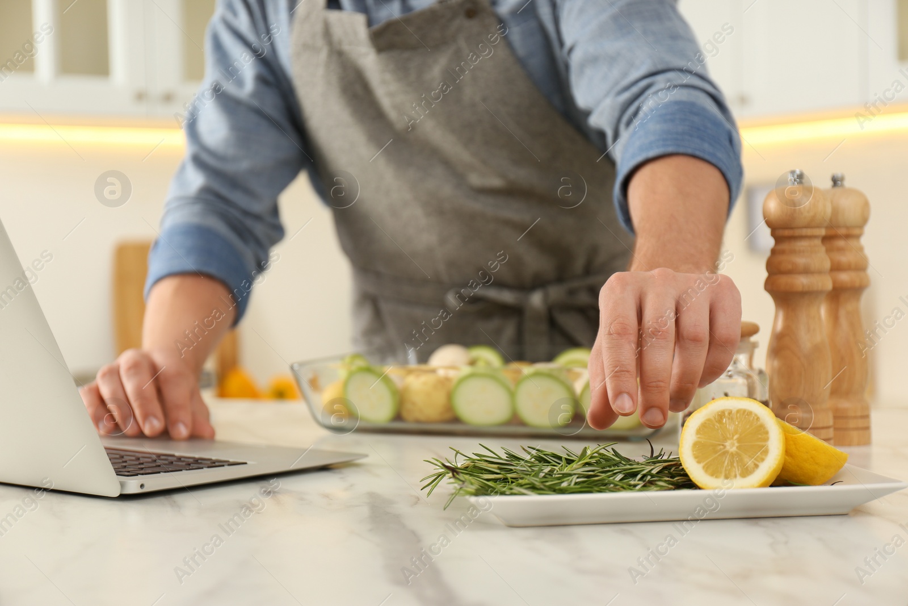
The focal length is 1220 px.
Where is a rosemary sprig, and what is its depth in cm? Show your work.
Pixel: (555, 472)
Edges: (421, 480), (683, 472)
Span in the image = sqrt((683 - 421)^2 + (480 - 472)^2) = 262 px
True span: about 17.4 cm
Distance = focal length * true span / span in the image = 1220 * 17.4 / 262 = 81.0 cm
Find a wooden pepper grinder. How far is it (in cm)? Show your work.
Pixel: (798, 304)
Edges: (795, 171), (806, 430)
Span in the image = sqrt((806 - 795)^2 + (430 - 171)^2) = 259 px
True span: about 20.9 cm
Distance = focal length * true span / span in the image = 1220 * 20.9 / 259 = 98.4 cm
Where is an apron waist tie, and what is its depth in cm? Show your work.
Pixel: (499, 295)
Edges: (355, 283), (597, 310)
Span in the image = sqrt((597 - 355)^2 + (310 - 283)^2) = 244 px
True span: about 28.0 cm
Distance = focal length * true span / span in the image = 1220 * 28.0 / 244 = 140.0 cm
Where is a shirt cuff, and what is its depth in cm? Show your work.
Pixel: (683, 140)
Edges: (617, 165), (736, 131)
Span in the image = sqrt((736 - 617)^2 + (165 - 131)^2) = 124 px
True span: about 10.4 cm
Distance = focal length * true span / span in the image = 1220 * 10.4 / 124 = 102.3 cm
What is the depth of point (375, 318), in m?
1.529
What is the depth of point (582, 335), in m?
1.397
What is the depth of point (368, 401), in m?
1.125
